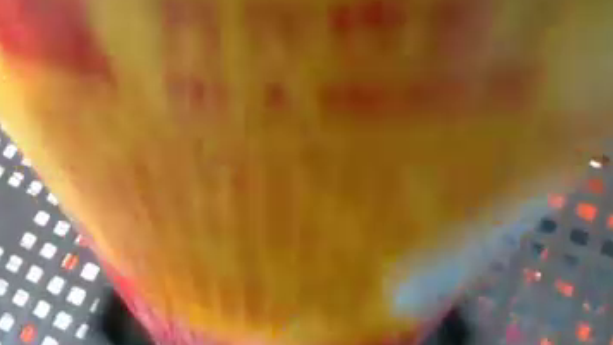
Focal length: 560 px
Q1. Any idea how far the spot at pixel 88,292 is from the spot at pixel 589,301?
A) 10 centimetres B) 36 centimetres C) 19 centimetres
A1. C

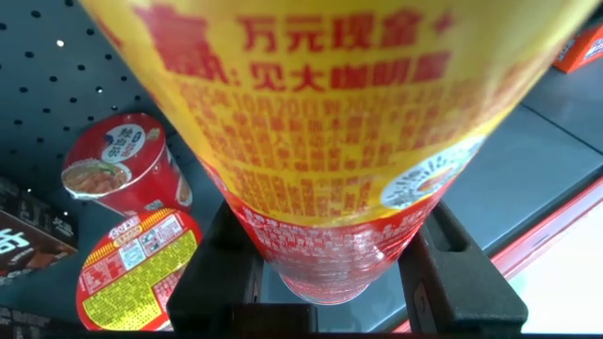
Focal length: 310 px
Q2. Any idea how far the spot at pixel 63,298 is from the spot at pixel 140,292?
A) 18 centimetres B) 35 centimetres
A2. A

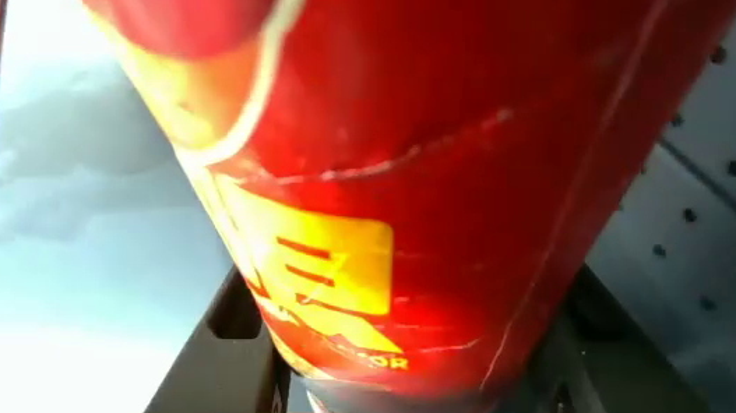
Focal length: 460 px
Q3. Any idea how far the spot at pixel 84,279 is from the spot at pixel 101,117?
A) 5 centimetres B) 8 centimetres C) 3 centimetres D) 14 centimetres
A3. D

